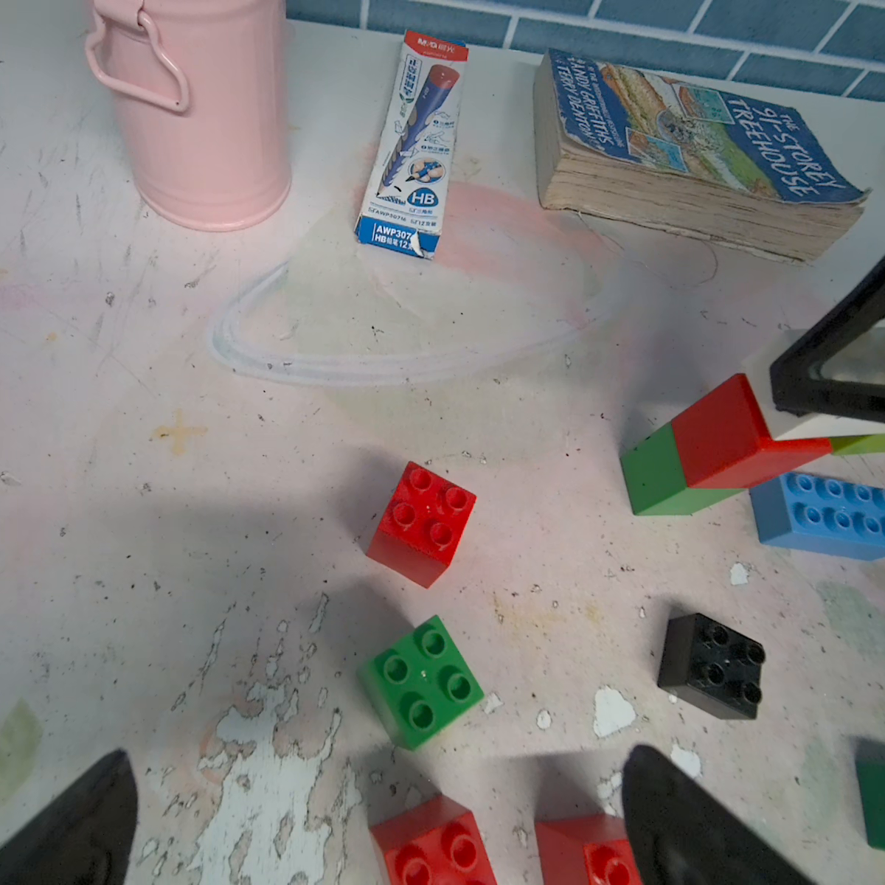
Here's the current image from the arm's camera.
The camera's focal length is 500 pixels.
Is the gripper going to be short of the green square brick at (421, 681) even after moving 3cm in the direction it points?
yep
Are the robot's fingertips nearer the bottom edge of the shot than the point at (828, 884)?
Nope.
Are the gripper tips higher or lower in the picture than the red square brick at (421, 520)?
In the picture, the gripper tips appear lower than the red square brick at (421, 520).
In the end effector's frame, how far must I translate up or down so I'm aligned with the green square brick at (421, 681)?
For the arm to point straight at the green square brick at (421, 681), its up/down shift in the tool frame is 5.3cm down.
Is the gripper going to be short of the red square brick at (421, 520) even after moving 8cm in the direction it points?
yep
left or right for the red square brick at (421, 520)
To grasp the red square brick at (421, 520), the jaws have to slide right.
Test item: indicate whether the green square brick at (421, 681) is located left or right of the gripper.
The green square brick at (421, 681) lies to the gripper's right.
